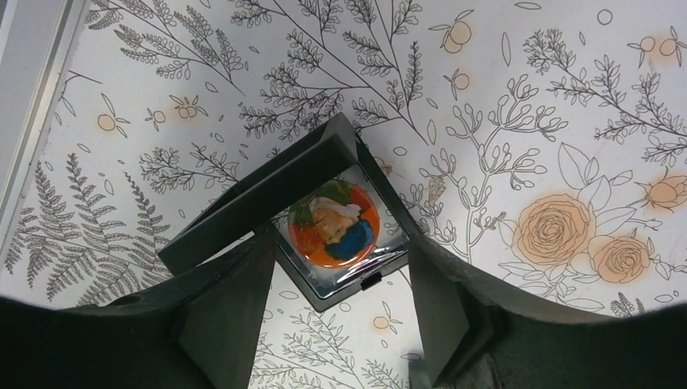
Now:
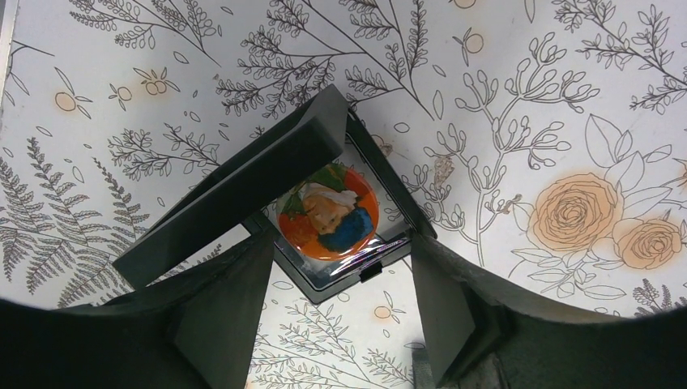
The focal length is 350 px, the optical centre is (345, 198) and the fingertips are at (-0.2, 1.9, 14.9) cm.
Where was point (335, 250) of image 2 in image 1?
[339, 259]
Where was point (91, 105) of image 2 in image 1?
[129, 126]
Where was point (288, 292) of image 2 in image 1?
[293, 301]
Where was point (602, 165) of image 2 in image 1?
[574, 187]
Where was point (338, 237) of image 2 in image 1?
[343, 246]
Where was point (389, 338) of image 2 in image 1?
[387, 348]
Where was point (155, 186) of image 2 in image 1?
[177, 199]
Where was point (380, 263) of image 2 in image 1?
[379, 273]
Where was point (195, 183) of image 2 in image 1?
[215, 197]
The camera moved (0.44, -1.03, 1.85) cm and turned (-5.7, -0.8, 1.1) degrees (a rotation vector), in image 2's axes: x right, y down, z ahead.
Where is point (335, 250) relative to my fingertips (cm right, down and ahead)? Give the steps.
Same point in image 1: (339, 259)
Lens distortion: small
With the camera's turn undone = (339, 259) rotated by (5.7, 0.8, -1.1) degrees = (345, 224)
Shift in y = 224 - 250 = -26 px
Pixels from centre = 224 - 198 = 26 px
Depth = (focal length * move down - pixels from centre * move ahead) / shift = (350 * (-1.03) - 26 * 1.85) / (-26) = (-360.5 - 48.1) / (-26) = -408.6 / (-26) = 15.7 cm
Right of the camera = (x - centre x) * depth / focal length = (335 - 345) * 15.7 / 350 = -0.4 cm
Down from the camera = (y - centre y) * depth / focal length = (250 - 198) * 15.7 / 350 = 2.3 cm
Offset = (right, down, depth) - fingertips = (-0.4, 2.3, 15.7) - (-0.2, 1.9, 14.9) = (-0.2, 0.4, 0.8) cm
Between the fingers? yes
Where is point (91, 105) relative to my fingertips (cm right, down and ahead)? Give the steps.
Same point in image 1: (129, 126)
Lens distortion: small
With the camera's turn undone = (129, 126) rotated by (5.7, 0.8, -1.1) degrees = (129, 94)
Shift in x = 129 - 91 = 38 px
Pixels from centre = 129 - 345 = -216 px
Depth = (focal length * move right - pixels from centre * move ahead) / shift = (350 * 0.44 - (-216) * 1.85) / 38 = (154 - (-399.6)) / 38 = 553.6 / 38 = 14.6 cm
Right of the camera = (x - centre x) * depth / focal length = (91 - 345) * 14.6 / 350 = -10.6 cm
Down from the camera = (y - centre y) * depth / focal length = (105 - 198) * 14.6 / 350 = -3.9 cm
Offset = (right, down, depth) - fingertips = (-10.6, -3.9, 14.6) - (-0.2, 1.9, 14.9) = (-10.4, -5.8, -0.3) cm
Between the fingers? no
